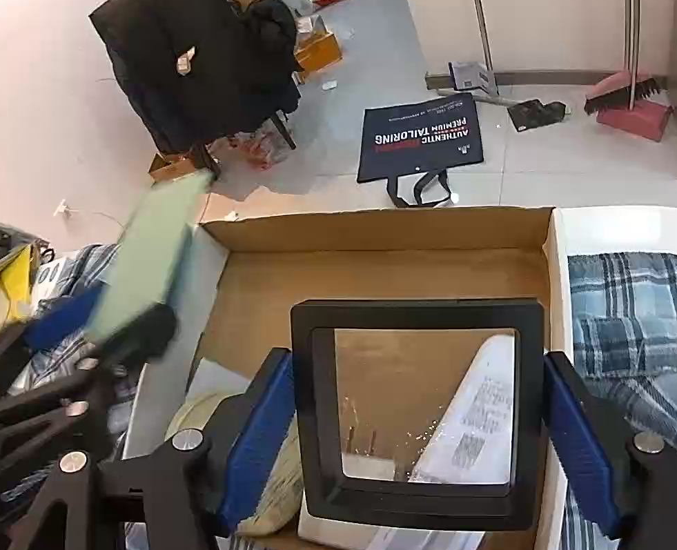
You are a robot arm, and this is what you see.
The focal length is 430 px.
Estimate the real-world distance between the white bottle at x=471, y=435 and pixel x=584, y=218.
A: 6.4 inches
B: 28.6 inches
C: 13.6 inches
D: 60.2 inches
A
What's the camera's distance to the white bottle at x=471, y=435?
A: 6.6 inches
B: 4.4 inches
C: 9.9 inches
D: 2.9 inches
A
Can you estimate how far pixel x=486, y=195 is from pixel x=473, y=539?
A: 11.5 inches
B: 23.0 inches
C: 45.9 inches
C
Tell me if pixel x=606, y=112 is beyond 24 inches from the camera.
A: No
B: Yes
B
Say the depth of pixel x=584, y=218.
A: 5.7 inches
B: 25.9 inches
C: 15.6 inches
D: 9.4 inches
D
